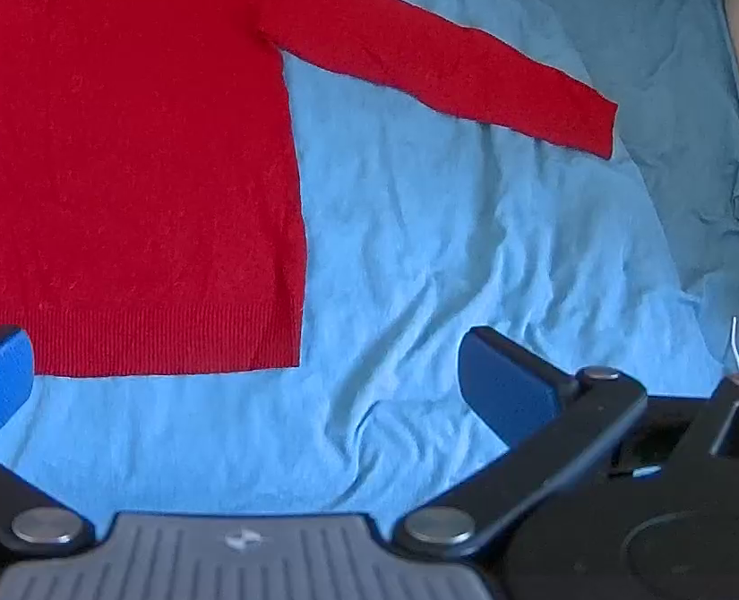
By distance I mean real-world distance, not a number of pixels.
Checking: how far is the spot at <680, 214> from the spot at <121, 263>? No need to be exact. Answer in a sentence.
distance from the spot at <680, 214> to the spot at <121, 263> is roughly 60 centimetres

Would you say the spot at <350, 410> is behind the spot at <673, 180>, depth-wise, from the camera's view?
no

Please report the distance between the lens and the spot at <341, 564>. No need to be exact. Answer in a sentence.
The distance between the camera and the spot at <341, 564> comes out to 6 centimetres.

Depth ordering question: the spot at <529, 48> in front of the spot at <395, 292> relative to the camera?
no

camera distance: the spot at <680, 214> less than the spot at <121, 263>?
no

